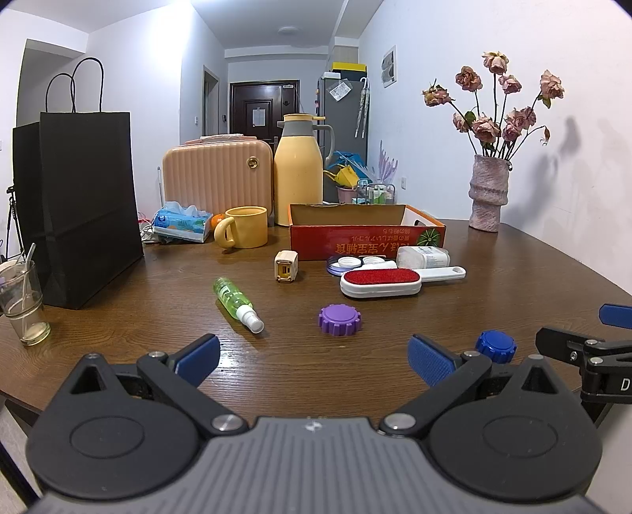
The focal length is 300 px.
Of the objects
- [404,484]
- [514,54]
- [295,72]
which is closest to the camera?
[404,484]

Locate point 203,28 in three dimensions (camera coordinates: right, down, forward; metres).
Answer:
(-1.390, -2.936, 2.613)

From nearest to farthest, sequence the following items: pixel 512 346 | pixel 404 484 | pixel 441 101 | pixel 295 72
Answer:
pixel 404 484 < pixel 512 346 < pixel 441 101 < pixel 295 72

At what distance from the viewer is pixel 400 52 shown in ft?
6.125

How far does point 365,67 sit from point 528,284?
3361 mm

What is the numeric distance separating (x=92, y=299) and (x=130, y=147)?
1.058 feet

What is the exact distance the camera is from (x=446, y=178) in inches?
59.13

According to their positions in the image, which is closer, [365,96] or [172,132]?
[172,132]

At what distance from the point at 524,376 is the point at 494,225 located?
925mm

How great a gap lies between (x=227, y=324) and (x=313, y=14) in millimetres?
3897

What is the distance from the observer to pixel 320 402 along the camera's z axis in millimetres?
256

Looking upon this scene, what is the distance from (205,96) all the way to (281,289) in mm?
4138

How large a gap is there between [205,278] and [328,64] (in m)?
4.539

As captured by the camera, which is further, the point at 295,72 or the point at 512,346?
the point at 295,72

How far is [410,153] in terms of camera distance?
6.447ft

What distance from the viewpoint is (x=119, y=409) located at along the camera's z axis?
54 mm

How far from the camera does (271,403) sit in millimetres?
253

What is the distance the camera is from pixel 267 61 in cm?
405.4

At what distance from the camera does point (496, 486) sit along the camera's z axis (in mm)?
34

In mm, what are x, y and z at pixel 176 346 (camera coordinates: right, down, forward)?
(-169, 100, 323)

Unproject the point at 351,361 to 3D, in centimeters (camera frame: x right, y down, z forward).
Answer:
(4.0, 10.7, 31.0)

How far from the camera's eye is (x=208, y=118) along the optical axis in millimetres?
3736

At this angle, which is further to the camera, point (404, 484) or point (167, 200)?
point (167, 200)
